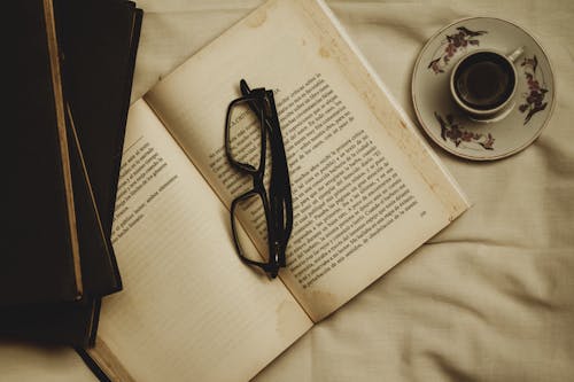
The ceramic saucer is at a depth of 63.9 centimetres.
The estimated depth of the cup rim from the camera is 61.9 centimetres.
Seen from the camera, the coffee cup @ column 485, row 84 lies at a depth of 62.5 centimetres.
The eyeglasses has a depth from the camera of 64.0 centimetres.
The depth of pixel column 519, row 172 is 64.4 centimetres.
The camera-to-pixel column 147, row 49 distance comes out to 65.8 centimetres.
